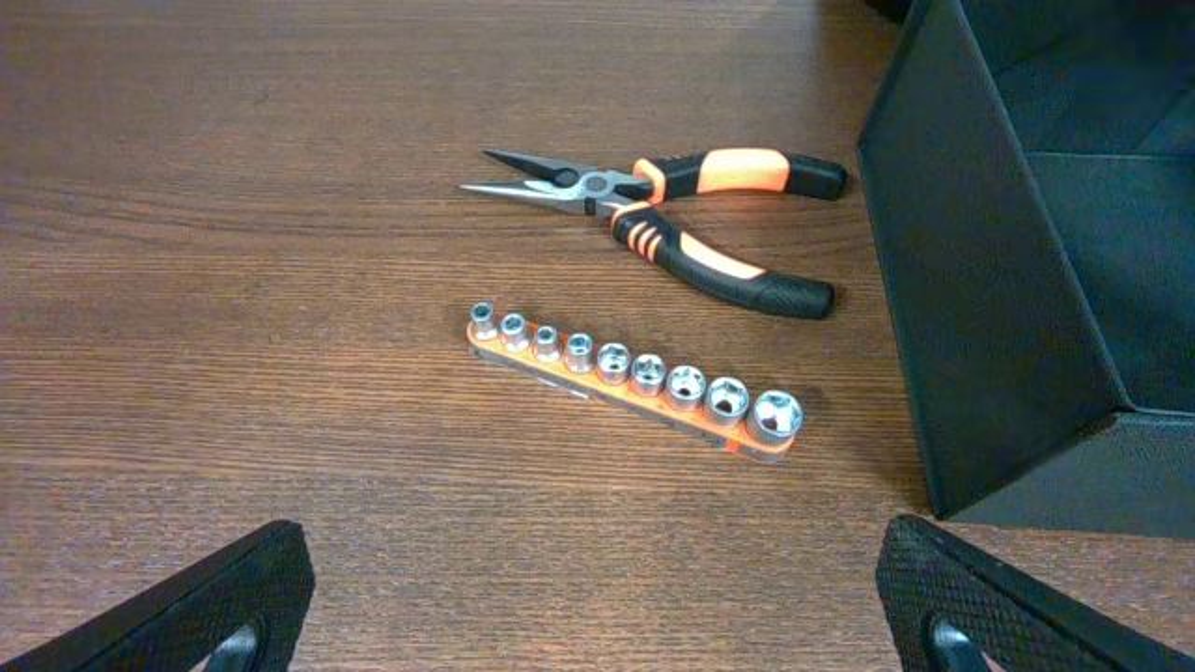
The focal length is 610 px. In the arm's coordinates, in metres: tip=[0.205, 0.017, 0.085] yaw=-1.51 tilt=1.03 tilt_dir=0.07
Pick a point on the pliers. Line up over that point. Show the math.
Pliers: at (574, 187)
Where the gripper would land: (601, 635)
Error right in the image ≈ -0.011 m
Error up in the image ≈ 0.174 m
Image right, in the arm's axes = (cos(yaw), sin(yaw)) = (cos(-1.51), sin(-1.51)) = (0.061, -0.998)
Image up, in the arm's axes = (-sin(yaw), cos(yaw)) = (0.998, 0.061)
Move = error right * image right + error up * image up = -0.011 * (0.061, -0.998) + 0.174 * (0.998, 0.061) = (0.173, 0.022) m
Target = tip + move = (0.205, 0.017) + (0.173, 0.022) = (0.378, 0.039) m
Distance to move = sqrt(0.173^2 + 0.022^2) = 0.174 m
Lined up before the move (within 0.02 m)? 0.174 >= 0.02, so no
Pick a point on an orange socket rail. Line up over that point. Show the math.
Orange socket rail: at (729, 437)
Where the gripper would land: (601, 635)
Error right in the image ≈ 0.043 m
Error up in the image ≈ 0.059 m
Image right, in the arm's axes = (cos(yaw), sin(yaw)) = (cos(-1.51), sin(-1.51)) = (0.061, -0.998)
Image up, in the arm's axes = (-sin(yaw), cos(yaw)) = (0.998, 0.061)
Move = error right * image right + error up * image up = 0.043 * (0.061, -0.998) + 0.059 * (0.998, 0.061) = (0.062, -0.039) m
Target = tip + move = (0.205, 0.017) + (0.062, -0.039) = (0.267, -0.022) m
Distance to move = sqrt(0.062^2 + (-0.039)^2) = 0.073 m
Lined up before the move (within 0.02 m)? 0.073 >= 0.02, so no
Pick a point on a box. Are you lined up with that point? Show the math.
Box: at (1076, 463)
Where the gripper would land: (601, 635)
Error right in the image ≈ 0.113 m
Error up in the image ≈ 0.028 m
Image right, in the arm's axes = (cos(yaw), sin(yaw)) = (cos(-1.51), sin(-1.51)) = (0.061, -0.998)
Image up, in the arm's axes = (-sin(yaw), cos(yaw)) = (0.998, 0.061)
Move = error right * image right + error up * image up = 0.113 * (0.061, -0.998) + 0.028 * (0.998, 0.061) = (0.035, -0.111) m
Target = tip + move = (0.205, 0.017) + (0.035, -0.111) = (0.240, -0.094) m
Distance to move = sqrt(0.035^2 + (-0.111)^2) = 0.116 m
Lined up (within 0.02 m)? 0.116 >= 0.02, so no
